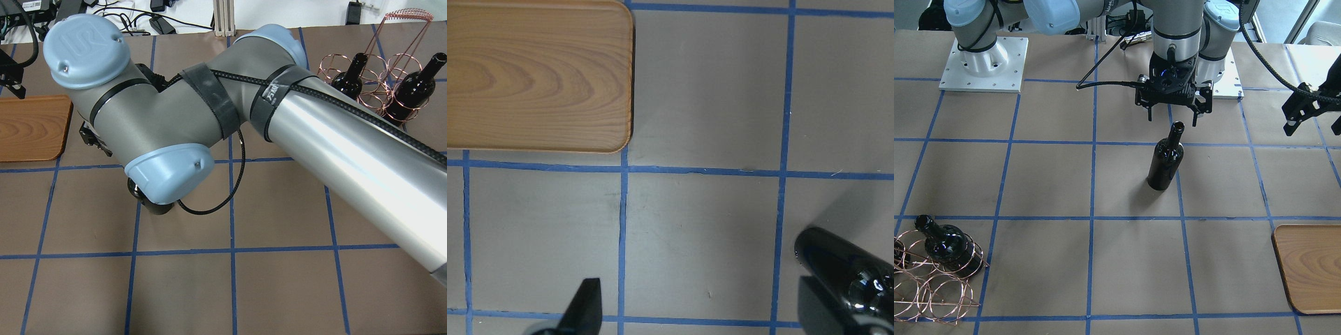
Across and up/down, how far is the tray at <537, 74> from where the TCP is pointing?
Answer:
left 21.5 cm / up 16.4 cm
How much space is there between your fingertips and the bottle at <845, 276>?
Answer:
28.0 cm
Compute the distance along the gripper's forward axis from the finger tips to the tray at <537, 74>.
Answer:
34.1 cm
